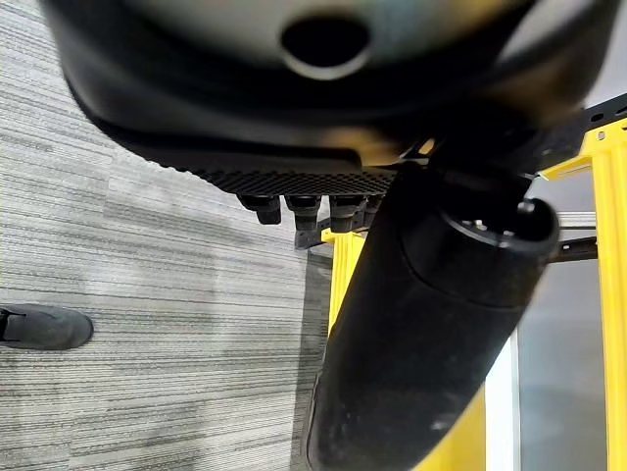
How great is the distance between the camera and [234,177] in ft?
0.281

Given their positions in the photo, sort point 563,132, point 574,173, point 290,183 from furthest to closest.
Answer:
point 574,173
point 290,183
point 563,132

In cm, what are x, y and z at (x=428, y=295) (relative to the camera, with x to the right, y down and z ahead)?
(2.6, 1.3, 8.0)

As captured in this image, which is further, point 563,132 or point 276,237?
point 276,237

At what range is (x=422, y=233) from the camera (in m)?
0.076

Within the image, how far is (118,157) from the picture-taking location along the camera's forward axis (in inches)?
21.24

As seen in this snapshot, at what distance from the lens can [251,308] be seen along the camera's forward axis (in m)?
0.650

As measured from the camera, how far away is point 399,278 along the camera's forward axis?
0.084 meters

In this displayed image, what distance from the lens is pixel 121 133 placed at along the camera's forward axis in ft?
0.206

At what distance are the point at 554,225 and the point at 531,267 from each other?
0.011m

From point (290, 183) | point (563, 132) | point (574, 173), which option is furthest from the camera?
point (574, 173)

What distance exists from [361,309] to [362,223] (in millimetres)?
82

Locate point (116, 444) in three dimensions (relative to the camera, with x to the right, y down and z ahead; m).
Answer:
(-0.366, 0.335, 0.500)

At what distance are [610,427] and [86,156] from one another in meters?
0.791

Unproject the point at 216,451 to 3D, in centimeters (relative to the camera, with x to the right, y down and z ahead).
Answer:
(-22.8, 40.6, 58.8)

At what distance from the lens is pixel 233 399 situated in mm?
615

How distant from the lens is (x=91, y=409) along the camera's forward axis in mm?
488

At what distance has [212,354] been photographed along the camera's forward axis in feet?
1.962

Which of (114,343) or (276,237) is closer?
(114,343)

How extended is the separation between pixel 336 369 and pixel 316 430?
0.087 ft

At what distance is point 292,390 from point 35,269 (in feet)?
1.743

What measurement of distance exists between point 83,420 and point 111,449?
0.069 meters
